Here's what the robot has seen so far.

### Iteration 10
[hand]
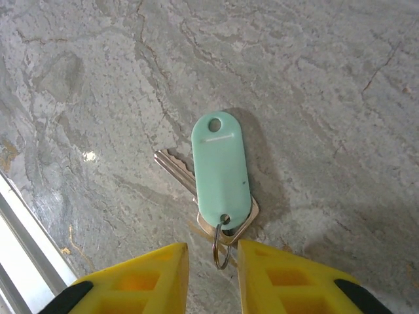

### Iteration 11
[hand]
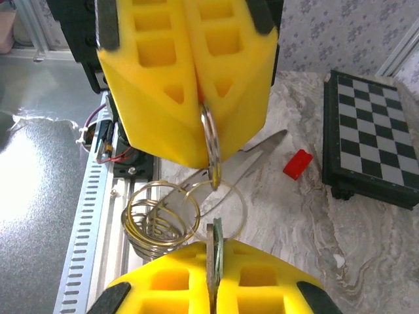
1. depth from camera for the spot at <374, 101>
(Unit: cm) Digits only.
62.5
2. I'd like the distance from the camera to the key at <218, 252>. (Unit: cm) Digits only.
7.3
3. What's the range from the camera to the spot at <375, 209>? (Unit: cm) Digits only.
48.3
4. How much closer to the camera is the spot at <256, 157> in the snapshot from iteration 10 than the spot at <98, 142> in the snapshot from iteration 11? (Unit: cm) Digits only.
39.7
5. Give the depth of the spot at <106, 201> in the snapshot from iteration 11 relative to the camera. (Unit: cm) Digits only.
42.8
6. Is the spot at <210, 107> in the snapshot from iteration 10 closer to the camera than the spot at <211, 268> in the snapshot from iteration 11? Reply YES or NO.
NO
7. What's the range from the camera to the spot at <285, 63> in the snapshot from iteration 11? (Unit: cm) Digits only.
78.1
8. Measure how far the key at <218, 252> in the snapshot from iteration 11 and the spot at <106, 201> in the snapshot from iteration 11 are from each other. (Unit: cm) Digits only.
39.9
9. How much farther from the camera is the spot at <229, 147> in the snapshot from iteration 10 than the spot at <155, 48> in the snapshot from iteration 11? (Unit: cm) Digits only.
3.4
